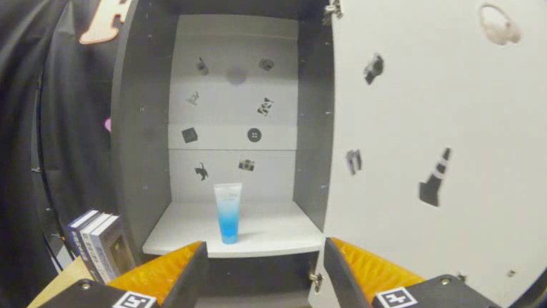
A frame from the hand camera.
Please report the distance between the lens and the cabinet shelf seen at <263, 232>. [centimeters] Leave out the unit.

47

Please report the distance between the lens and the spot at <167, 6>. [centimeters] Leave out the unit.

41

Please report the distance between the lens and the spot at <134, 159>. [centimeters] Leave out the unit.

35

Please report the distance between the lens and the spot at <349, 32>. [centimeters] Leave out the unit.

31

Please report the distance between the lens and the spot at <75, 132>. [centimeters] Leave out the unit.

61

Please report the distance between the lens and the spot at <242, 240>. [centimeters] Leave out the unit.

44

